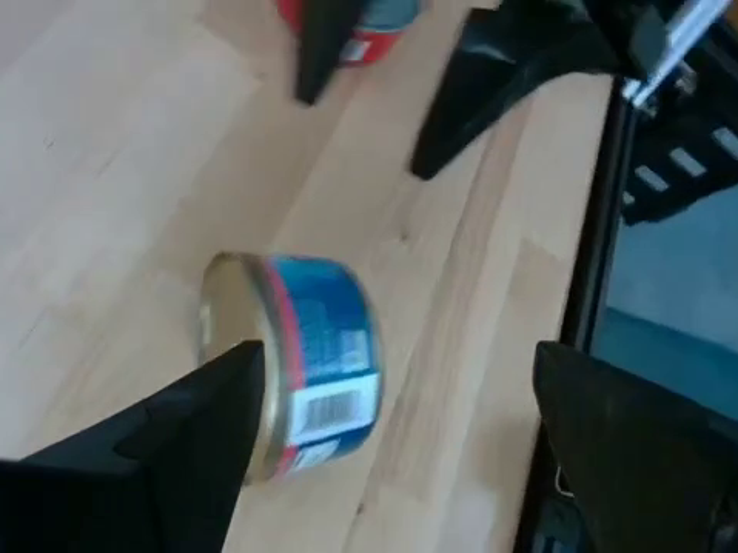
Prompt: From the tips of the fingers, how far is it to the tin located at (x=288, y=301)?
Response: Estimated at 0.055 m.

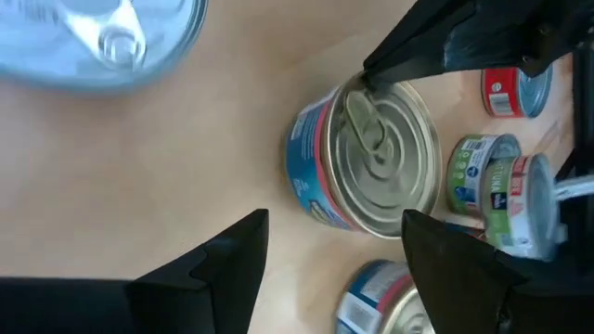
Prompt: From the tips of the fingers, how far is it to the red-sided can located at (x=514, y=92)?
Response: Estimated at 0.268 m.

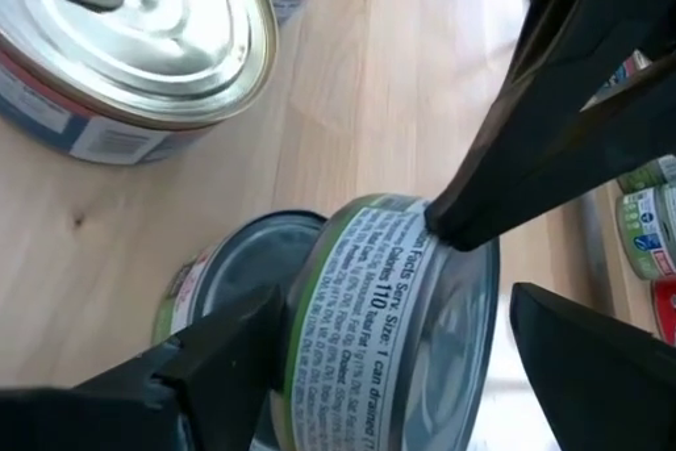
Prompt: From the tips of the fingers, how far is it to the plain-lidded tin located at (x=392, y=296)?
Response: Estimated at 0.025 m.

